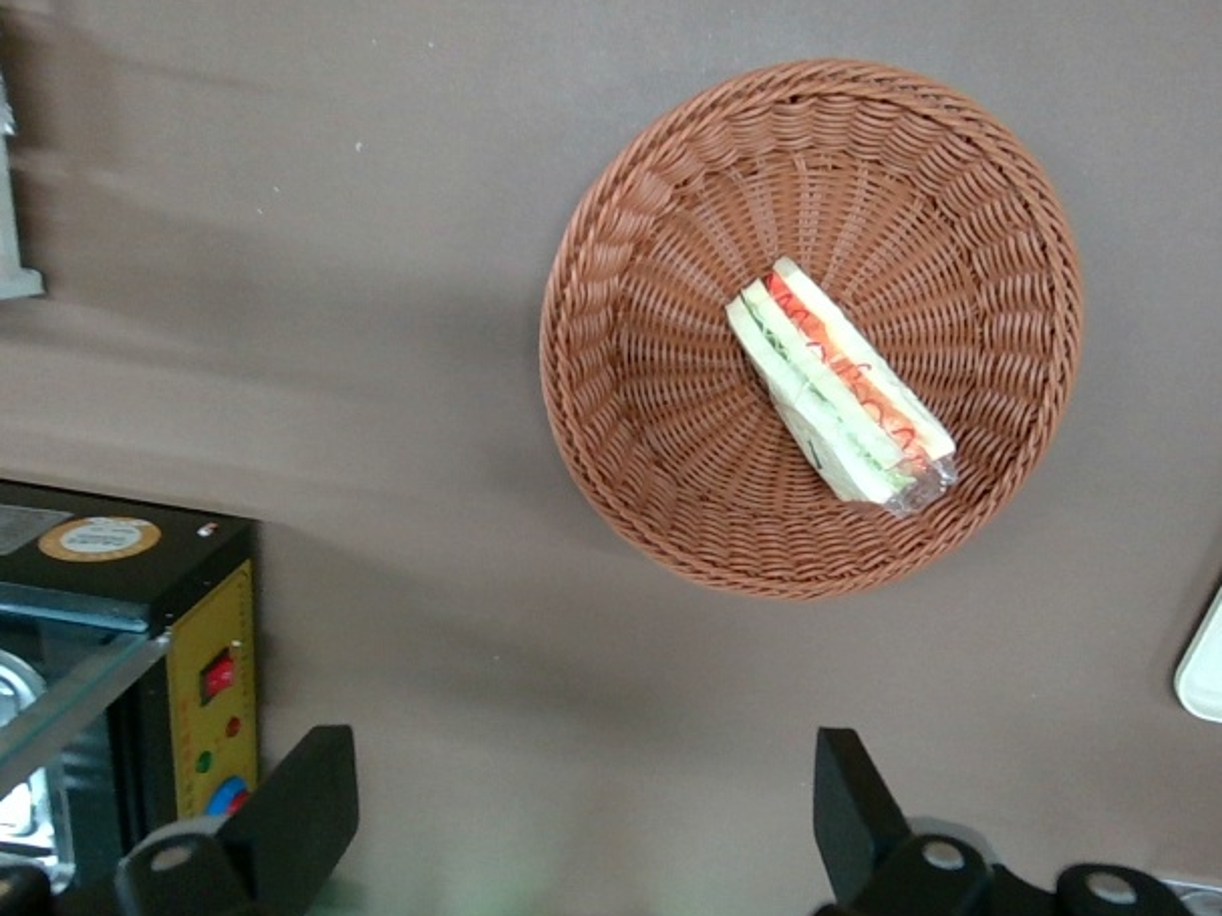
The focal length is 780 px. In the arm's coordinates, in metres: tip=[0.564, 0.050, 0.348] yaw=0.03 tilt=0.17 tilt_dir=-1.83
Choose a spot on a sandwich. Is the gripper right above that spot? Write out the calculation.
Sandwich: at (836, 387)
Where the gripper would land: (651, 398)
Error right in the picture ≈ 0.097 m
Error up in the picture ≈ 0.021 m
Picture right, in the arm's axes = (cos(yaw), sin(yaw)) = (cos(0.03), sin(0.03)) = (1.000, 0.030)
Picture up, in the arm's axes = (-sin(yaw), cos(yaw)) = (-0.030, 1.000)
Move = error right * picture right + error up * picture up = 0.097 * (1.000, 0.030) + 0.021 * (-0.030, 1.000) = (0.096, 0.024) m
Target = tip + move = (0.564, 0.050) + (0.096, 0.024) = (0.660, 0.074) m
Distance to move = sqrt(0.096^2 + 0.024^2) = 0.099 m
Lined up (within 0.02 m)? 0.099 >= 0.02, so no
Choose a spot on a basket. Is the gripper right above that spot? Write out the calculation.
Basket: at (604, 397)
Where the gripper would land: (651, 398)
Error right in the picture ≈ -0.028 m
Error up in the picture ≈ 0.003 m
Picture right, in the arm's axes = (cos(yaw), sin(yaw)) = (cos(0.03), sin(0.03)) = (1.000, 0.030)
Picture up, in the arm's axes = (-sin(yaw), cos(yaw)) = (-0.030, 1.000)
Move = error right * picture right + error up * picture up = -0.028 * (1.000, 0.030) + 0.003 * (-0.030, 1.000) = (-0.028, 0.002) m
Target = tip + move = (0.564, 0.050) + (-0.028, 0.002) = (0.536, 0.052) m
Distance to move = sqrt((-0.028)^2 + 0.002^2) = 0.028 m
Lined up (within 0.02 m)? 0.028 >= 0.02, so no
